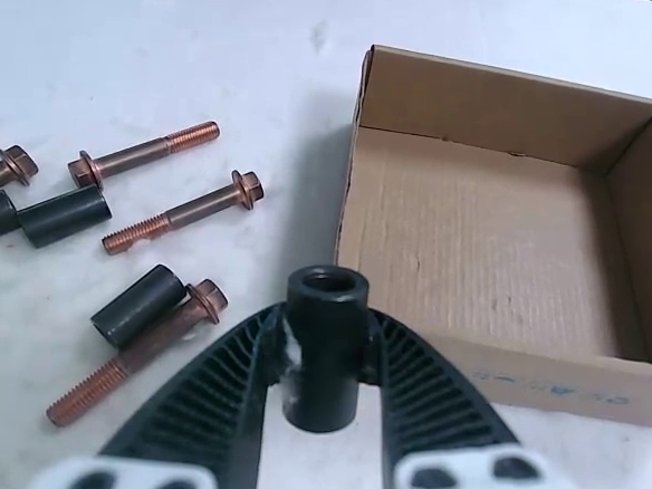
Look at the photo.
How far is pixel (272, 32) from me, looking through this camera?
=> 31.5 cm.
What depth would a depth sensor at the camera report for pixel (571, 264)?
=> 23.9 cm.
distance from the black sleeve at (326, 352) to the cardboard box at (505, 89)?
=> 18.1 cm.
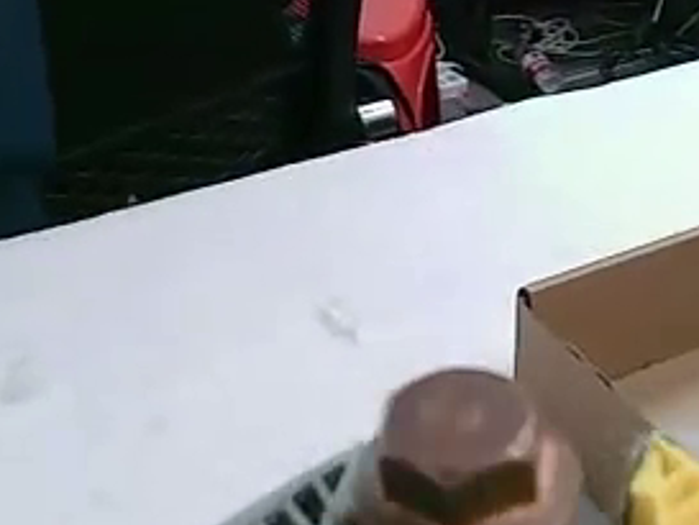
How far is the box at (687, 288) from me, looking through this camera?
=> 37.6 cm.
What depth would a depth sensor at the camera report for the copper bolt at (462, 485)?
=> 9.9 cm.
distance from the copper bolt at (462, 485) to pixel (436, 180)?
=> 41.2 cm.
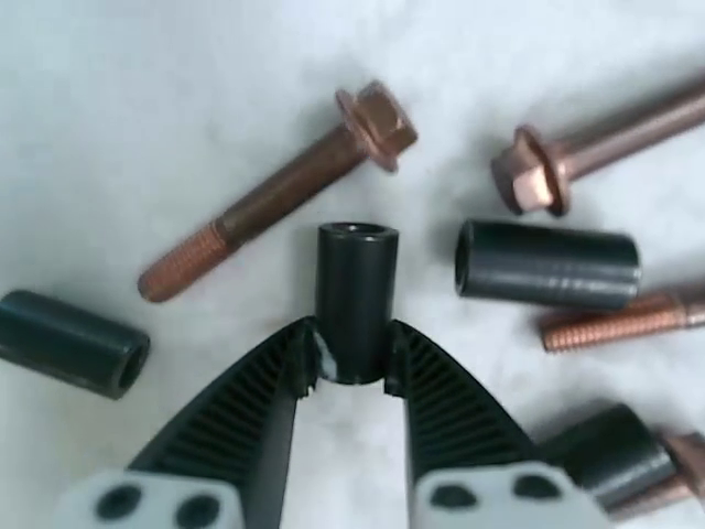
How far is the threaded shank at (617, 320) from me, looking through this camera?
=> 10.5 cm.
What depth would a depth sensor at the camera report for the long bolt at (595, 149)?
=> 9.0 cm.
distance from the threaded shank at (617, 320) to the held sleeve at (355, 277)?
=> 5.6 cm.
